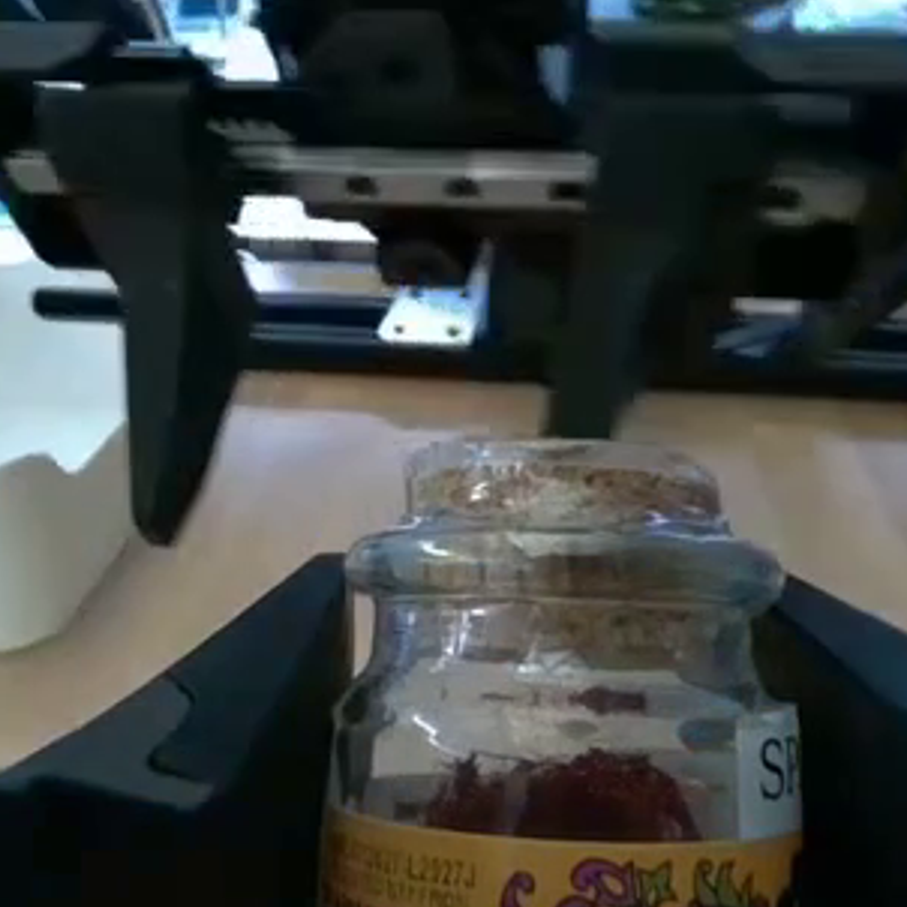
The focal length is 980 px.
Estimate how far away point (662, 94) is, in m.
0.16
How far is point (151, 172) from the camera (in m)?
0.17
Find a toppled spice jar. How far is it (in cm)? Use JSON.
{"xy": [560, 824], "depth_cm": 6.8}
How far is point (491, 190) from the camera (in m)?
0.19
